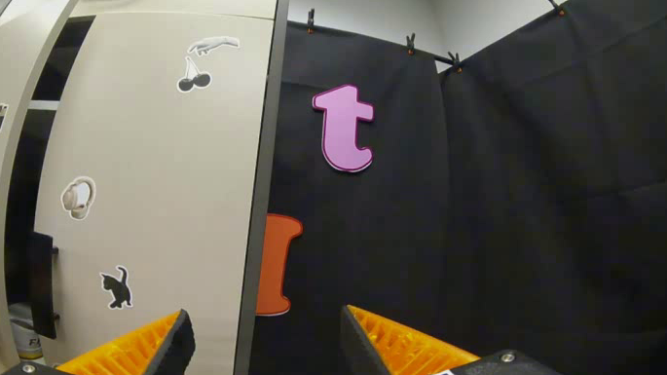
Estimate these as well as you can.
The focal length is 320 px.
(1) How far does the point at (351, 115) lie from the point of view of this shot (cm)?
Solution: Roughly 78.3 cm
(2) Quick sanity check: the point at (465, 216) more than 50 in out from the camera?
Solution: No
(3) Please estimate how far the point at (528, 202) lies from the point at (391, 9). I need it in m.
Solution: Roughly 1.420 m
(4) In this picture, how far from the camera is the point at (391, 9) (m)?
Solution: Roughly 1.481 m
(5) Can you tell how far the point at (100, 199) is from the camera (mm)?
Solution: Roughly 256 mm
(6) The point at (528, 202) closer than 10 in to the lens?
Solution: No
